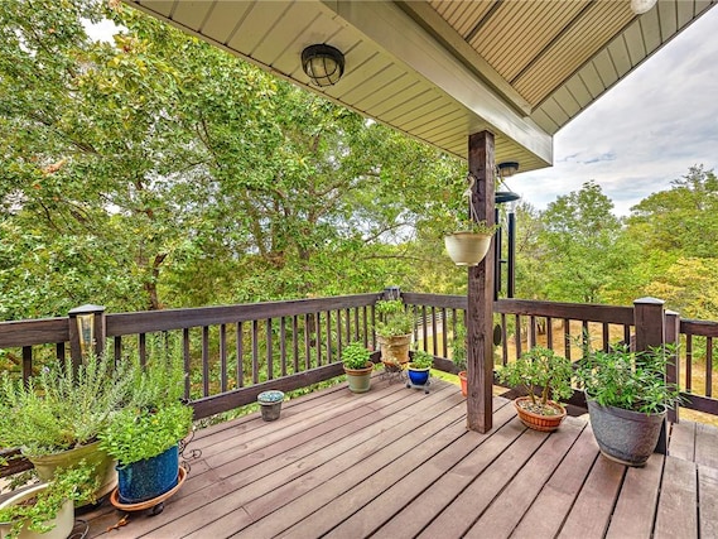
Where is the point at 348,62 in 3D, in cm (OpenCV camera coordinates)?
(-5, -106, 159)

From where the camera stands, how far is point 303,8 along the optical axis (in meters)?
1.27

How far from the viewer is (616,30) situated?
1886 mm

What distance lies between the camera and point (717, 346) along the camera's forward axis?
263 inches

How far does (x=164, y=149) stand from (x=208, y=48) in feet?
5.51

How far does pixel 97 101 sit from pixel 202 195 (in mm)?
1739

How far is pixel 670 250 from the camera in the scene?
8.36 m

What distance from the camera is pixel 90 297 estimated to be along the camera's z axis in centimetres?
458

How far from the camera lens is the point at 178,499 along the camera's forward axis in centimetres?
173

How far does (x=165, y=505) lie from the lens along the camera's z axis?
1.68 meters

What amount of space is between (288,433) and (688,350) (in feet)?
11.5

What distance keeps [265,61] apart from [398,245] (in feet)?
20.2

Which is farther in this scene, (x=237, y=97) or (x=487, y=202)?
(x=237, y=97)

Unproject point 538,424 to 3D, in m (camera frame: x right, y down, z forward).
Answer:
(1.34, 1.16, 2.23)

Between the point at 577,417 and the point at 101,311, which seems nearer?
the point at 101,311

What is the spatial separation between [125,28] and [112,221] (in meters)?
2.74

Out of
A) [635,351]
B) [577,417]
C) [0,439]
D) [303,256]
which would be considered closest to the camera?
[0,439]

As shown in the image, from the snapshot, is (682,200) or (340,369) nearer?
(340,369)

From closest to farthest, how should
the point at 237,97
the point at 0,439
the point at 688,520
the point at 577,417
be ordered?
1. the point at 688,520
2. the point at 0,439
3. the point at 577,417
4. the point at 237,97

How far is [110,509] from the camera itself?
5.53 ft

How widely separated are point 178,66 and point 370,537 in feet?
19.8

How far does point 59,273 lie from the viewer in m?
4.32

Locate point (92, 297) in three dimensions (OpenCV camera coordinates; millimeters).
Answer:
(-3773, 393, 4617)
